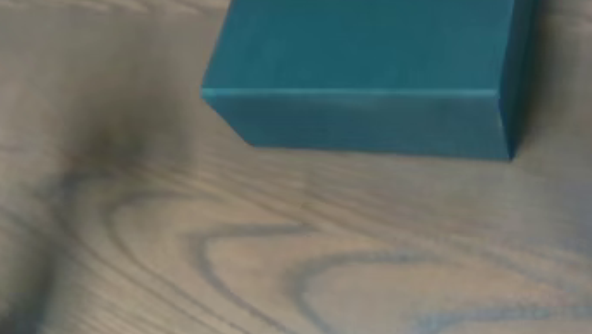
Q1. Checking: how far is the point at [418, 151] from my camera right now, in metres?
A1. 0.391 m

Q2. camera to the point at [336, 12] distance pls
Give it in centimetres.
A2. 37.7 cm

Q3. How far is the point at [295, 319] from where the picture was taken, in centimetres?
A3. 38.6 cm

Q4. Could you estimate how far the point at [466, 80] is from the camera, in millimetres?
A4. 316 mm

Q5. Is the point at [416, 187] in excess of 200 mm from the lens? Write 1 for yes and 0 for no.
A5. 1

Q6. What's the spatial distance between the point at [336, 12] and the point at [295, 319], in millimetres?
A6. 208 mm

